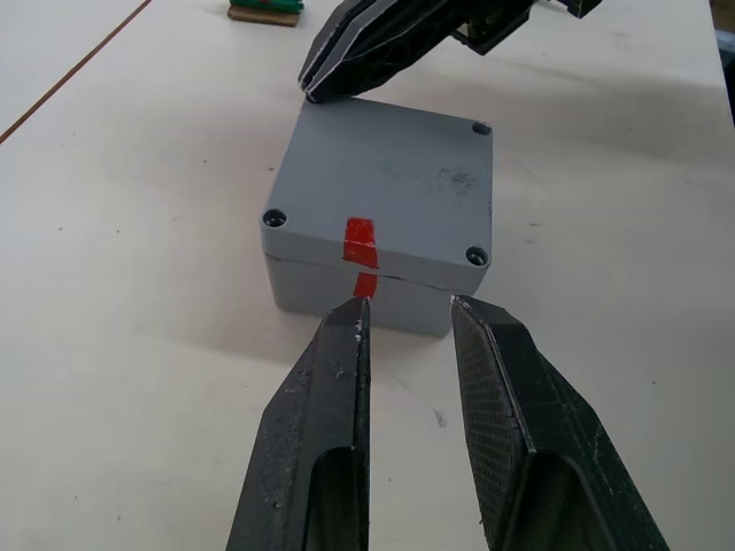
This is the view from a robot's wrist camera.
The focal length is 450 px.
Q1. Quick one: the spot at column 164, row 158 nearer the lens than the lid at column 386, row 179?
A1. Nope

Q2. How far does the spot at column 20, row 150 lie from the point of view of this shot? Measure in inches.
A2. It's 8.4 inches away.

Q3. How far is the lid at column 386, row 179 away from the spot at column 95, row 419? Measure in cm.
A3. Close to 13.2 centimeters.

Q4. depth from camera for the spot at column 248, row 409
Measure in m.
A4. It's roughly 0.164 meters from the lens.

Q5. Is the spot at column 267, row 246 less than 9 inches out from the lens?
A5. Yep

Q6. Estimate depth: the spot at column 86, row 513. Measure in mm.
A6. It's roughly 141 millimeters from the lens.

